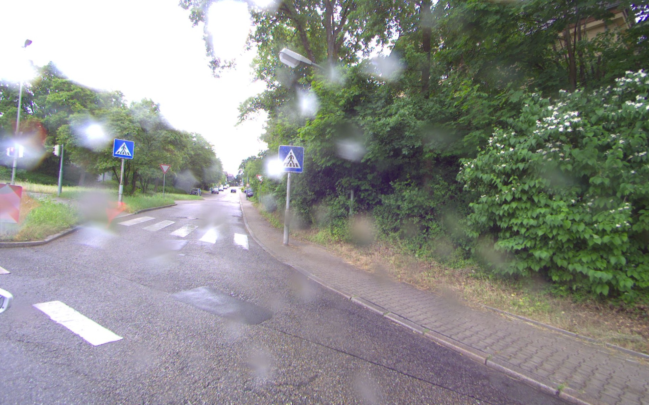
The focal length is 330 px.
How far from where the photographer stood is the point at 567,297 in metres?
5.67

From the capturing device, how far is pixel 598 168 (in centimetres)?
505

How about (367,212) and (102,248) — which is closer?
(102,248)

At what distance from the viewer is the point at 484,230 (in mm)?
7077

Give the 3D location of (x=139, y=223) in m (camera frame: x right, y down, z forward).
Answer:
(-7.00, 0.43, 12.49)

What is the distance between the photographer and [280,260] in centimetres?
867

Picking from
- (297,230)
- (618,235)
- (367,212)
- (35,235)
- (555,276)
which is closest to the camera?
(618,235)

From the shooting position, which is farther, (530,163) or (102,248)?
(102,248)

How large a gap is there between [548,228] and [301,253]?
6274mm

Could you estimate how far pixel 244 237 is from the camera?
40.9 feet

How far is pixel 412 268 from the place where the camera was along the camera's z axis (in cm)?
786

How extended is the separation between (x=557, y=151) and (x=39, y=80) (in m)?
52.0

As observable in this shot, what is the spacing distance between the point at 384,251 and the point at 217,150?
229ft

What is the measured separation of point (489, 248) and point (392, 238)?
9.63ft

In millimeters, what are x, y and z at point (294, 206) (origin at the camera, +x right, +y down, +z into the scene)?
(-1373, -224, 14430)

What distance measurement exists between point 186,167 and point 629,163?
2612 inches

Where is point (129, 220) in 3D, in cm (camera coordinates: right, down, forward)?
(-769, 34, 1304)

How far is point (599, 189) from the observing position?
5.05 m

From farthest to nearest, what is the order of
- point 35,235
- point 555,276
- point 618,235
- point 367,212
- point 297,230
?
point 297,230, point 367,212, point 35,235, point 555,276, point 618,235

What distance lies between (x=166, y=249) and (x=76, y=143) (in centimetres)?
1331

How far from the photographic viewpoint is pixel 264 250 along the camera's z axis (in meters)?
9.92

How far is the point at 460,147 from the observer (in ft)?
25.5

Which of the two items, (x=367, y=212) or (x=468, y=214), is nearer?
(x=468, y=214)
